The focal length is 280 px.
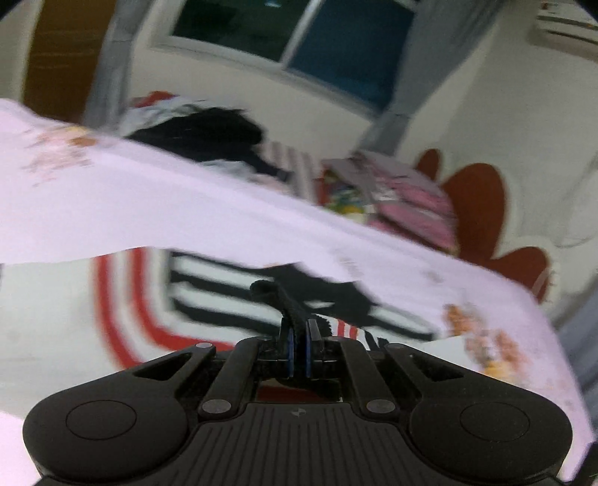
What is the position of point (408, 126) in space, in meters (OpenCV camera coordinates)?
(0.749, -0.892, 1.654)

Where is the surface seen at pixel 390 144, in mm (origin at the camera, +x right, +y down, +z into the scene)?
(620, -765, 1725)

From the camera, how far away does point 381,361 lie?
88 mm

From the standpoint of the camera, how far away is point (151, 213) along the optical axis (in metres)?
0.329

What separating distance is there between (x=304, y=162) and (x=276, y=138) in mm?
297

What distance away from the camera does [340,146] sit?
1.782 metres

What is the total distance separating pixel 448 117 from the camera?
1.626 meters

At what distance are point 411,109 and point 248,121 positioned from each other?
1102mm

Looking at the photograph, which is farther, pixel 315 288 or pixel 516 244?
pixel 516 244

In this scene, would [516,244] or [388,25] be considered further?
[388,25]

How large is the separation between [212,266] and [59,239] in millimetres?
192

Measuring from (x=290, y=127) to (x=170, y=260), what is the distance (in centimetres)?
162.0

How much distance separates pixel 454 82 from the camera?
4.713 ft

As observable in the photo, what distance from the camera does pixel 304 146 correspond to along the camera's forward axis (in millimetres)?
1750

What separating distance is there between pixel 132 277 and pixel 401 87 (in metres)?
1.829

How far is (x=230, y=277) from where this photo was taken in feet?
1.010

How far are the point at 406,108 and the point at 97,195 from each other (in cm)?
183.1

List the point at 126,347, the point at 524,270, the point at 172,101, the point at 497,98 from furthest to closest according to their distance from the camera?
the point at 497,98
the point at 172,101
the point at 524,270
the point at 126,347

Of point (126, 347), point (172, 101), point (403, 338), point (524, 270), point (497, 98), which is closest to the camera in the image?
point (126, 347)

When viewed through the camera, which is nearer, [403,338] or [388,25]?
[403,338]

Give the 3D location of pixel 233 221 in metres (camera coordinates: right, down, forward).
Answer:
(-0.093, -0.050, 0.390)

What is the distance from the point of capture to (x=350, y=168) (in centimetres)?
128.5

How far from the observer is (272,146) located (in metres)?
1.551
